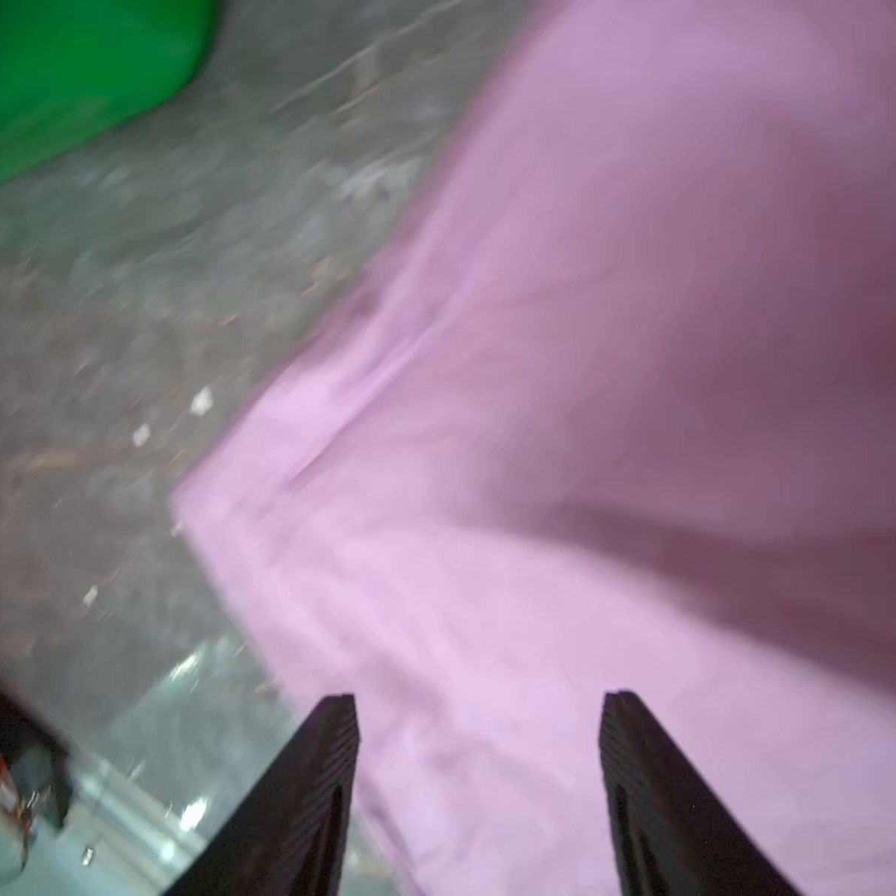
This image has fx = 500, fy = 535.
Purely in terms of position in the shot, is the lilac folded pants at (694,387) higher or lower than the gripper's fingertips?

higher

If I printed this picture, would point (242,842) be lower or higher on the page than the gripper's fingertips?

lower

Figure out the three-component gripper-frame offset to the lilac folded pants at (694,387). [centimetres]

right: 5.3, up: 4.4, forward: 5.3

